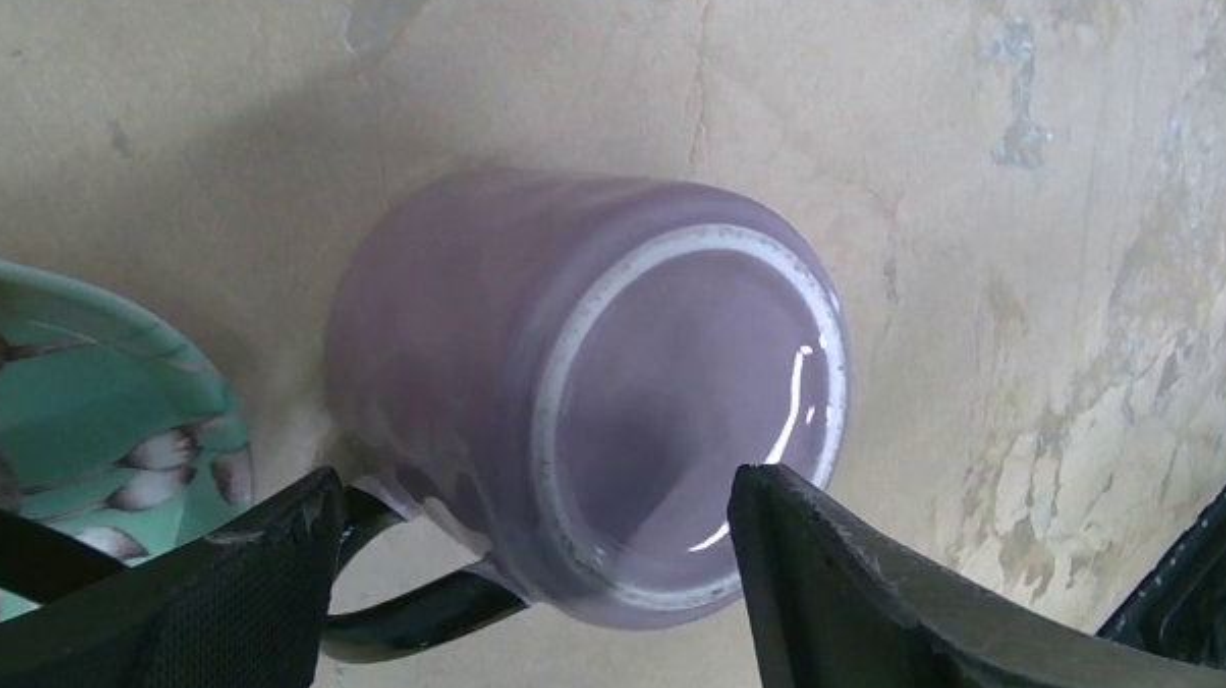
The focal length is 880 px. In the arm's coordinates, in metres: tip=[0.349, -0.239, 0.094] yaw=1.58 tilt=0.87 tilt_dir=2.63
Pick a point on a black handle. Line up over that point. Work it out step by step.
Black handle: at (453, 605)
Going straight down, the gripper lands at: (555, 486)
Error right in the image ≈ -0.015 m
Error up in the image ≈ -0.022 m
Image right, in the arm's axes = (cos(yaw), sin(yaw)) = (cos(1.58), sin(1.58)) = (-0.009, 1.000)
Image up, in the arm's axes = (-sin(yaw), cos(yaw)) = (-1.000, -0.009)
Move = error right × image right + error up × image up = -0.015 × (-0.009, 1.000) + (-0.022) × (-1.000, -0.009) = (0.022, -0.015) m
New position = tip + move = (0.349, -0.239) + (0.022, -0.015) = (0.371, -0.254) m
Length of the move = √(0.022² + (-0.015)²) = 0.027 m
Lined up before moving (within 0.02 m)? 0.027 ≥ 0.02, so no
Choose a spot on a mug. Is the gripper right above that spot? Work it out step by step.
Mug: at (585, 334)
Going straight down, the gripper lands at: (555, 486)
Error right in the image ≈ 0.001 m
Error up in the image ≈ 0.026 m
Image right, in the arm's axes = (cos(yaw), sin(yaw)) = (cos(1.58), sin(1.58)) = (-0.009, 1.000)
Image up, in the arm's axes = (-sin(yaw), cos(yaw)) = (-1.000, -0.009)
Move = error right × image right + error up × image up = 0.001 × (-0.009, 1.000) + 0.026 × (-1.000, -0.009) = (-0.026, 0.001) m
New position = tip + move = (0.349, -0.239) + (-0.026, 0.001) = (0.323, -0.238) m
Length of the move = √((-0.026)² + 0.001²) = 0.026 m
Lined up (within 0.02 m)? 0.026 ≥ 0.02, so no
